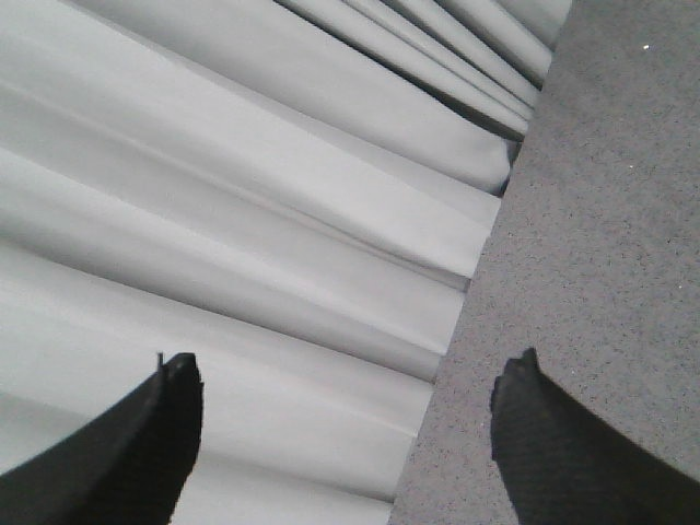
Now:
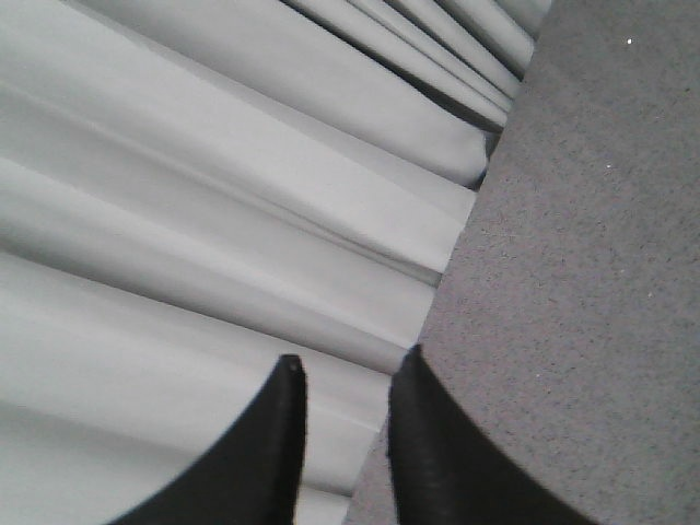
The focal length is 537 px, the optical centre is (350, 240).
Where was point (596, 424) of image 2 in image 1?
[634, 416]
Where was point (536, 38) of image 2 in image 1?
[553, 49]
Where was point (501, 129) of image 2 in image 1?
[522, 137]
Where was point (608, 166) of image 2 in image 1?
[631, 166]
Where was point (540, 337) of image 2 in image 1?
[573, 334]
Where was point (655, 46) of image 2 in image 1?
[671, 49]
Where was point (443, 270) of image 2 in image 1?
[471, 275]
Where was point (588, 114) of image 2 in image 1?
[609, 117]
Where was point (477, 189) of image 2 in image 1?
[501, 195]
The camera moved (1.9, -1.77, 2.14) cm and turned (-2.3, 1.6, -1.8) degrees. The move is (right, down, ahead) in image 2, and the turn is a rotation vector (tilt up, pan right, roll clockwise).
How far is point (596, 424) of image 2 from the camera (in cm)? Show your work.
In image 1: (634, 416)
Lens distortion: small
Corrected for the turn = (634, 416) rotated by (2.3, -1.6, 1.8) degrees = (607, 398)
Parallax in y = 398 - 424 = -26 px
Pixels from centre = 398 - 240 = 158 px
Depth = (focal length × move down - pixels from centre × move ahead) / parallax = (537 × (-1.77) - 158 × 2.14) / (-26) = (-950.49 - 338.12) / (-26) = -1288.61 / (-26) = 49.6 cm
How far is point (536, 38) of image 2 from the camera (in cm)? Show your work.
In image 1: (553, 49)
Lens distortion: small
Corrected for the turn = (553, 49) rotated by (2.3, -1.6, 1.8) degrees = (545, 33)
Parallax in x = 545 - 536 = 9 px, too small to triangulate
Estimated depth ≈ 82.4 cm
